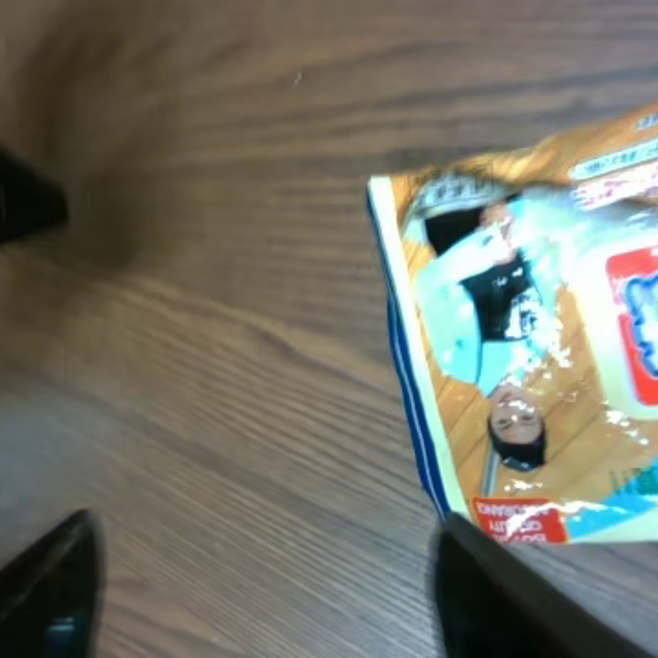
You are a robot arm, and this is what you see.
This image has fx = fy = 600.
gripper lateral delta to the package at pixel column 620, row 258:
Right 5 inches.
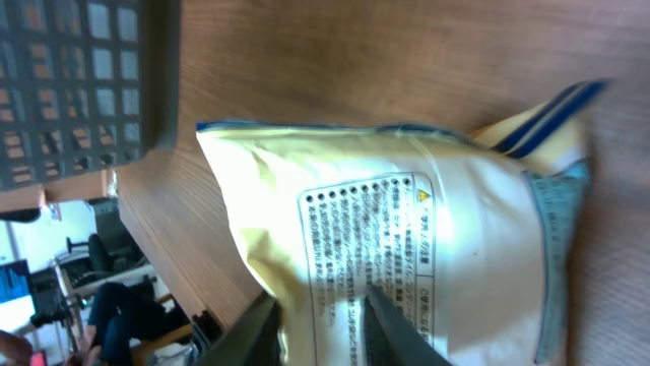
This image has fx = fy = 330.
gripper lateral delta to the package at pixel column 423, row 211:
Right 1 inch.
